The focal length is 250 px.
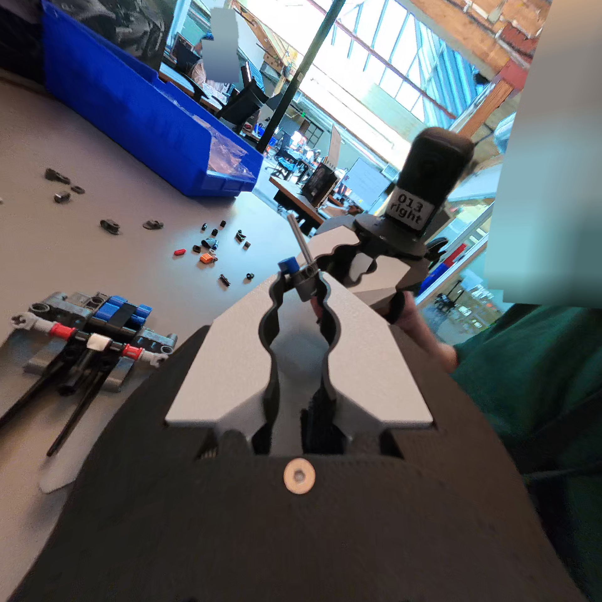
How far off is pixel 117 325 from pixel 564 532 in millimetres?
277

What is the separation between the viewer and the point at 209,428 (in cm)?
6.2

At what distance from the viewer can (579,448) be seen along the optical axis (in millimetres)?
158

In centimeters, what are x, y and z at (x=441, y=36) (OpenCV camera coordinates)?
(168.4, -317.5, 303.2)

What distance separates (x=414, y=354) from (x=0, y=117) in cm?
44.9

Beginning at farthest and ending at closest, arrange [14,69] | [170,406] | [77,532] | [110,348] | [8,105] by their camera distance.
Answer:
[14,69] → [8,105] → [110,348] → [170,406] → [77,532]

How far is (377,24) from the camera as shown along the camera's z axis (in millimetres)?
4434

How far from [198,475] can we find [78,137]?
18.57 inches

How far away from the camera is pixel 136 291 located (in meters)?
0.20

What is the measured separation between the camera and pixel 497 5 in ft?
8.79

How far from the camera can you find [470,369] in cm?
24.7

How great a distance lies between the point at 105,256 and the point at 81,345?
11.1cm

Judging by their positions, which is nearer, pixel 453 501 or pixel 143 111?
pixel 453 501

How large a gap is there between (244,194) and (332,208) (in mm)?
1594

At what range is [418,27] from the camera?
12.612ft

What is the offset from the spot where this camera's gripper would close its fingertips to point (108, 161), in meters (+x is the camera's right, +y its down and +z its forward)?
(-0.256, -0.170, 0.185)

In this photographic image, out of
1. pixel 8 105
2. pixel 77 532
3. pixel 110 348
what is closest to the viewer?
pixel 77 532

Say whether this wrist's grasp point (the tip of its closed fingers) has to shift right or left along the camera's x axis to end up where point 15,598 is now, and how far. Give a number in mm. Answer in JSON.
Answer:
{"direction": "left", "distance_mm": 44}

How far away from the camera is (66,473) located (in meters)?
0.11

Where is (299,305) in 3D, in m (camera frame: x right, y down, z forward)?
(-0.002, 0.006, 0.361)

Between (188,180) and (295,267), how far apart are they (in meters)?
0.34

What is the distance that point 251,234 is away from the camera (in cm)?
45.8

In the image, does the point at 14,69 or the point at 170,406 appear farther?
the point at 14,69

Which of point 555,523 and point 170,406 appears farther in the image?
point 555,523

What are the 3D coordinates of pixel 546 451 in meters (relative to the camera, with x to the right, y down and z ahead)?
(0.160, 0.097, 0.164)

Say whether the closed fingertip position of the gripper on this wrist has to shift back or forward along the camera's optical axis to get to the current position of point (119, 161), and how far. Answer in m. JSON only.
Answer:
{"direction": "forward", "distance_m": 0.203}

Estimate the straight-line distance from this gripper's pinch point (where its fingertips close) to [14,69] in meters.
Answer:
0.55
